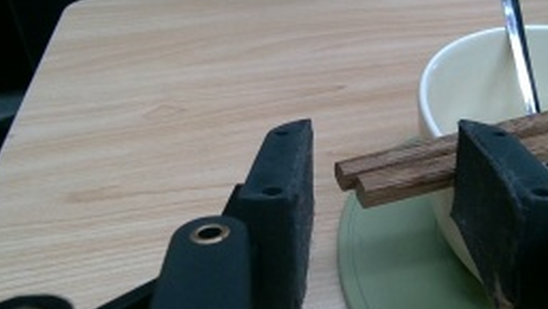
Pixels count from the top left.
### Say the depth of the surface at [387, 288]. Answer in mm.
162 mm or so.

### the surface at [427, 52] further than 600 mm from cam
No

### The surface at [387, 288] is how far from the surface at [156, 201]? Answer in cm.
Around 10.5 cm, point to point.

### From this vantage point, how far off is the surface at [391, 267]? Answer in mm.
168 mm from the camera.

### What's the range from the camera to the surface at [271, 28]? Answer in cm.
33.1 cm or so.

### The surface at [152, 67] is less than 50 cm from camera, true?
Yes

